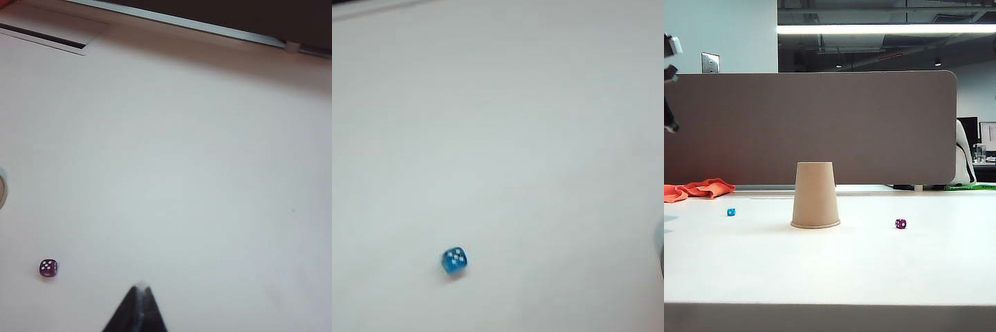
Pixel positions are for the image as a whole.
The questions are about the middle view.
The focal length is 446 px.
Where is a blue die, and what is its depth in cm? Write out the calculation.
Position in the image: (454, 261)
Opposite edges: (441, 266), (467, 258)
Size in the image = √((467 - 441)² + (266 - 258)²) = 27 px
True size ≈ 1.6 cm
Depth = focal length × true size / size in the image = 446 × 1.6 / 27 = 26.4 cm
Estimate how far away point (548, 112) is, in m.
0.328
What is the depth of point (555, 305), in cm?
26.2
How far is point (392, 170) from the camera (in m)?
0.294
